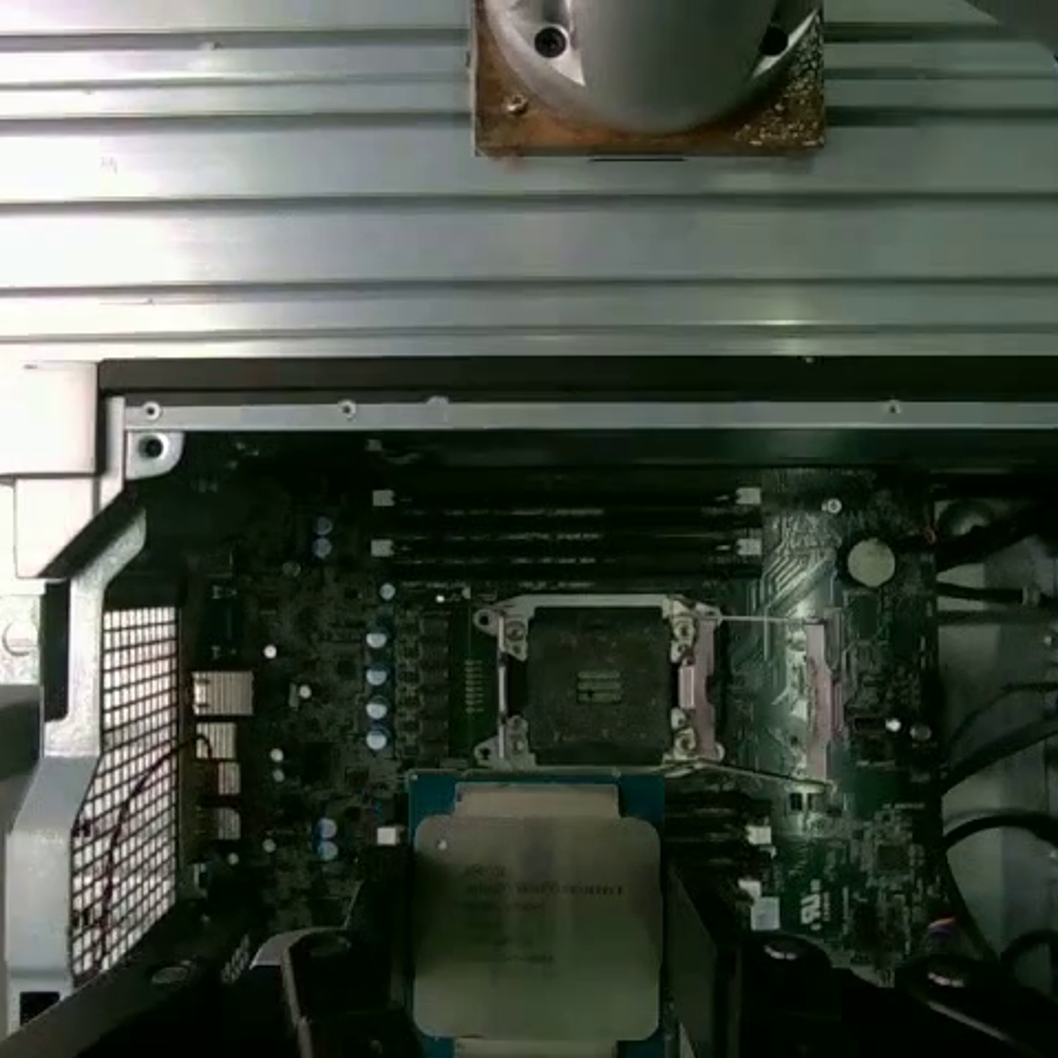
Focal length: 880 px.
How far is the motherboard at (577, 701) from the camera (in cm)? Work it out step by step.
True size ~ 30.3 cm
Endpoints: (193, 672), (935, 728)
Apparent size = sqrt((935 - 193)**2 + (728 - 672)**2) = 744 px
Distance = focal length * true size / apparent size = 880 * 30.3 / 744 = 35.8 cm
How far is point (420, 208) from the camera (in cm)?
39.8
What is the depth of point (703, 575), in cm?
36.5
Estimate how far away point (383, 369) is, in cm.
22.0
